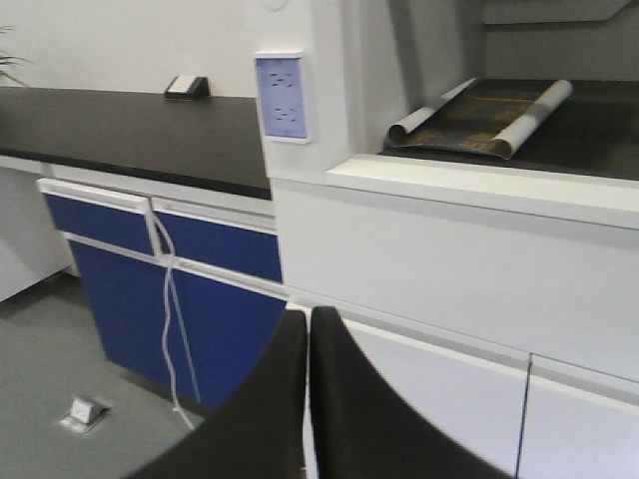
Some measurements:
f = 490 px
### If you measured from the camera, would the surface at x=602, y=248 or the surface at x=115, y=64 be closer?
The surface at x=602, y=248.

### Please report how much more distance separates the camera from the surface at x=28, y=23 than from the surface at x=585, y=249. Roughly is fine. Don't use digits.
One hundred forty-nine centimetres.

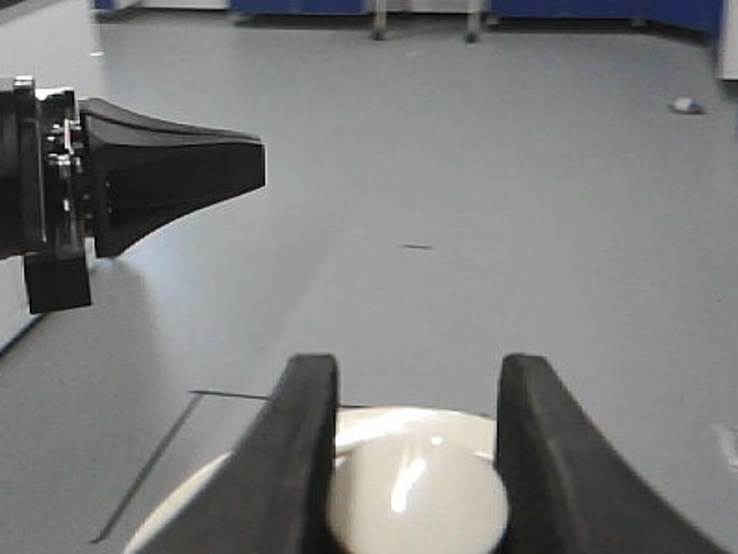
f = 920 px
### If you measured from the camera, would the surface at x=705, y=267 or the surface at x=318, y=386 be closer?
The surface at x=318, y=386.

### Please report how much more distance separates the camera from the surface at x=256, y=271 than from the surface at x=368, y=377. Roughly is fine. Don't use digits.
Forty-six centimetres.

